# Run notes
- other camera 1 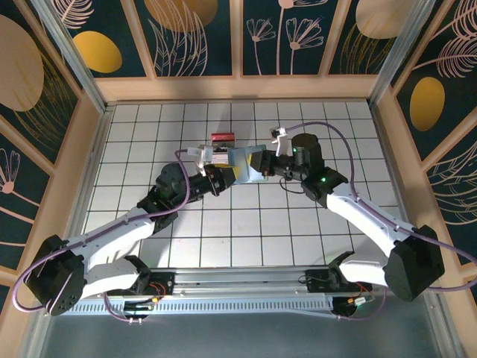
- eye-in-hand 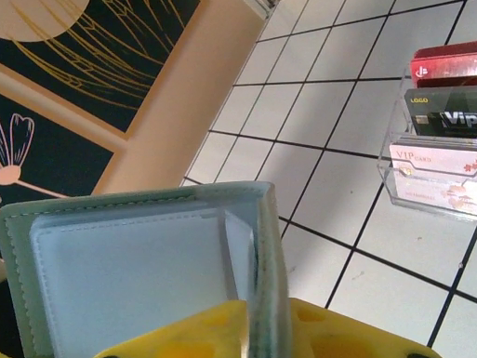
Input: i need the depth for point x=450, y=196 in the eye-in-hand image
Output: approx. 29.2 centimetres
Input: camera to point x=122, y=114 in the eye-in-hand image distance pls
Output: approx. 70.3 centimetres
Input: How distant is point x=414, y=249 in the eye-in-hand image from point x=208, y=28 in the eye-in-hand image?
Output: approx. 62.0 centimetres
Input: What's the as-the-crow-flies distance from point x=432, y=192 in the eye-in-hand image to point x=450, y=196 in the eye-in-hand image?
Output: approx. 1.5 centimetres
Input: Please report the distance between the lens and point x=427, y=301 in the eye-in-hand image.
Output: approx. 28.9 centimetres
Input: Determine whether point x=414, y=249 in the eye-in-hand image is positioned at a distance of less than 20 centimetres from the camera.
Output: no
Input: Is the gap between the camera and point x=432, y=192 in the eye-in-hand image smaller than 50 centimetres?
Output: yes
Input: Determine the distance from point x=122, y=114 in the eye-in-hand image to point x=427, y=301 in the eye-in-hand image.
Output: approx. 59.9 centimetres
